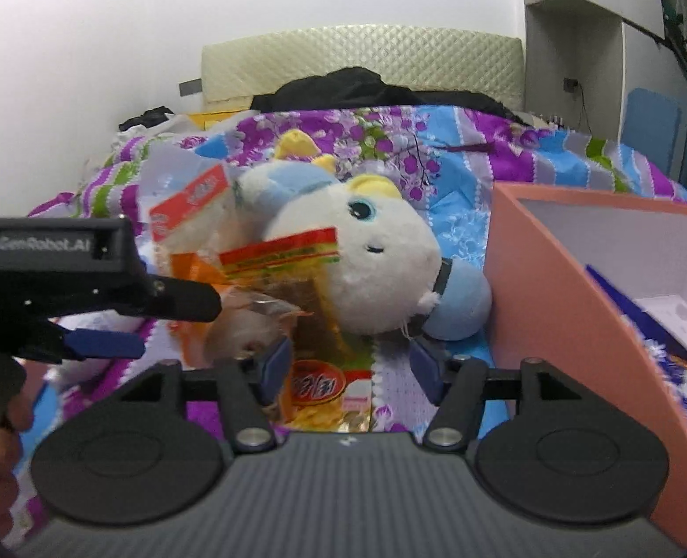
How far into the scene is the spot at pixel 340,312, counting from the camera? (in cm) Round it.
Approximately 21 cm.
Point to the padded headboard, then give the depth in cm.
362,46, 139 cm
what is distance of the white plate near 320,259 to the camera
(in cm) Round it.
Not in frame.
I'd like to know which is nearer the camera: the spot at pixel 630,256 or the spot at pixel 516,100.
The spot at pixel 630,256.
